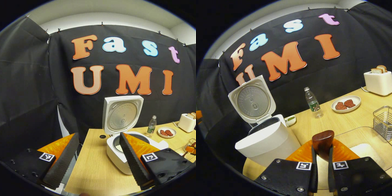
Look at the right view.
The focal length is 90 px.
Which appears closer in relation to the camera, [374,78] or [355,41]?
[374,78]

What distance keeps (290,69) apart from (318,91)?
0.315m

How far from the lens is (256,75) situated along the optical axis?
76.4 cm

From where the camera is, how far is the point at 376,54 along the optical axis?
460mm

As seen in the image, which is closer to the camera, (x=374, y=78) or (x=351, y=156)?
(x=351, y=156)

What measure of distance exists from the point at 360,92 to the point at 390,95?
0.848 ft

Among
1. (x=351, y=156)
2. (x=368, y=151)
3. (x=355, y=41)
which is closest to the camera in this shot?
(x=351, y=156)

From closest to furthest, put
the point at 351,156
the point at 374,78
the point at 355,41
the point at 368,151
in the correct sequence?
1. the point at 351,156
2. the point at 368,151
3. the point at 374,78
4. the point at 355,41

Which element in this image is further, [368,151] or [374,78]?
[374,78]

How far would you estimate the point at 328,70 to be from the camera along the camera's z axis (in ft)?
2.104

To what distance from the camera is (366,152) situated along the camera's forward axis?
0.120m

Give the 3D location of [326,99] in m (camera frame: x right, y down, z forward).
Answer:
(0.279, 0.017, 0.712)

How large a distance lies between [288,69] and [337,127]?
2.002 ft

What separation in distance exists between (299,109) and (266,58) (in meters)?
0.617

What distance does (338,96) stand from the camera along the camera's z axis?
2.237ft

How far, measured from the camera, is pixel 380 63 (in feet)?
1.579

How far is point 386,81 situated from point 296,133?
2.018 ft

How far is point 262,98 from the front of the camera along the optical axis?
471 millimetres

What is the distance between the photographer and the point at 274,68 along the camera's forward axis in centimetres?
71.2

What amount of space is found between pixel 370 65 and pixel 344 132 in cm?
77.2

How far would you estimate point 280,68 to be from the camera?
703 mm

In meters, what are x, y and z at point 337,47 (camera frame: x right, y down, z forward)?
(0.333, -0.502, 0.562)

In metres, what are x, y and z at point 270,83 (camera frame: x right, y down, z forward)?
(-0.216, -0.142, 0.761)
